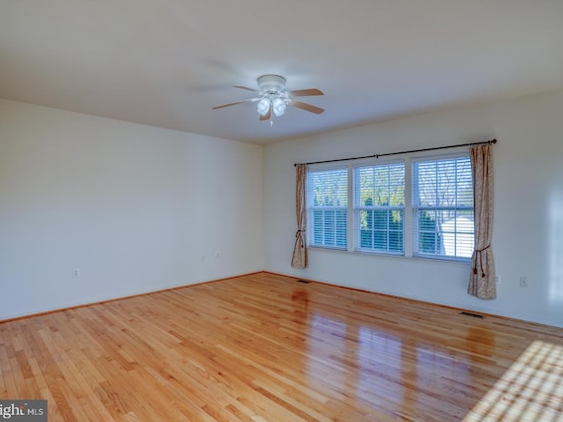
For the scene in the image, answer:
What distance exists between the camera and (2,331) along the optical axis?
3.63 meters

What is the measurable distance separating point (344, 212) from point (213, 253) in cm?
257

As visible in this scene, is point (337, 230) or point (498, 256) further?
point (337, 230)

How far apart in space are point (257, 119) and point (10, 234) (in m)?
3.45

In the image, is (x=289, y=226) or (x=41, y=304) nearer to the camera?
(x=41, y=304)

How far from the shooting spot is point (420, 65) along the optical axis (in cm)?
286

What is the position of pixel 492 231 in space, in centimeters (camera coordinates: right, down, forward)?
(263, 26, 380)

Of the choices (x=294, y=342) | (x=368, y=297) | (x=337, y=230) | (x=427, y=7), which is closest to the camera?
(x=427, y=7)

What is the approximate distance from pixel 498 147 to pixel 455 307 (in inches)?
84.0

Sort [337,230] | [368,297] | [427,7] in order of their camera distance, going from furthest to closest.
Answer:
[337,230]
[368,297]
[427,7]

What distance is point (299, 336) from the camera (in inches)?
130

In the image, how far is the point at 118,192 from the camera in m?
4.84

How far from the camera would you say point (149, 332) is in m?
3.49

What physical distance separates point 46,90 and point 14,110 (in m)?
0.81

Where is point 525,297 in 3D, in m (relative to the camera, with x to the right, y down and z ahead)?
(2.91, 1.03, 3.59)

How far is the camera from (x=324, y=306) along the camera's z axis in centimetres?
429

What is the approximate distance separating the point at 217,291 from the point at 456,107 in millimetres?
4453

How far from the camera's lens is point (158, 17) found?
7.25ft

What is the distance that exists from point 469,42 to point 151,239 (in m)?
4.89

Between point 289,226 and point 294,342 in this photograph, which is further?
point 289,226

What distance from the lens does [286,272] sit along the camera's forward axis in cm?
631

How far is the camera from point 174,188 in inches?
215

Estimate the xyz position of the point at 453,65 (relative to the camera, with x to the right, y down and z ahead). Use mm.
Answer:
(1606, -1354, 2849)
